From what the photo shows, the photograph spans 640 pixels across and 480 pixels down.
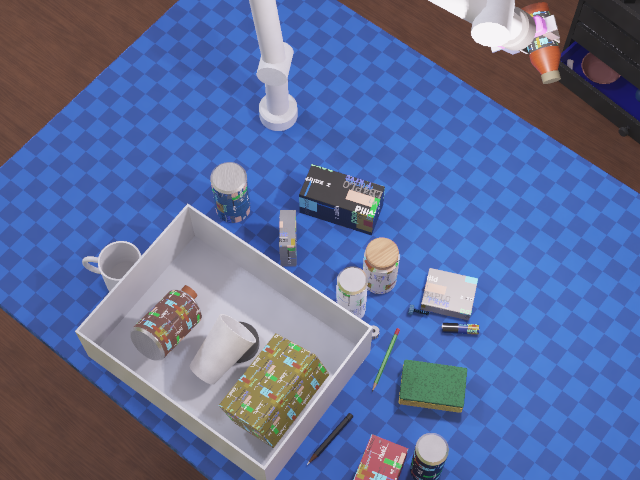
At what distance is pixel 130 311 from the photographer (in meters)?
2.012

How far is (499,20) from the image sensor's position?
5.234 ft

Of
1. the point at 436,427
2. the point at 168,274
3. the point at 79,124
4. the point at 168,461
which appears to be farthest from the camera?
the point at 168,461

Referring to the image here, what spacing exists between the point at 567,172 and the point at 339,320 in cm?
55.5

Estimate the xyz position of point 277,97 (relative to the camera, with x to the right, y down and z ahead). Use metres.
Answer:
(-0.080, -0.269, 2.100)

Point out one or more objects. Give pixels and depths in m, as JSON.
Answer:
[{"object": "cup", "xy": [221, 349], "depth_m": 1.888}]

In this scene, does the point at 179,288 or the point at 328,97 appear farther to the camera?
the point at 328,97

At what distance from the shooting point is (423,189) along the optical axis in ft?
6.969

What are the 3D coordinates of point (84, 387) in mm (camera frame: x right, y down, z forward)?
(-569, 356, 2691)

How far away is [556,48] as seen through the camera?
1824 mm

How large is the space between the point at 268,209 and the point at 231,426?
427mm

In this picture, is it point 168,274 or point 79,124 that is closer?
point 168,274

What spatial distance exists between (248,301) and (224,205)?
18.0 cm

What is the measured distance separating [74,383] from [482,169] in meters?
1.166

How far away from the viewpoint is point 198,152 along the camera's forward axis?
7.091 feet

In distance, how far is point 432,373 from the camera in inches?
75.81

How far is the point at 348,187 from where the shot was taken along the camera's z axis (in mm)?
2043

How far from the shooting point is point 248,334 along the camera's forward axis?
1945 mm
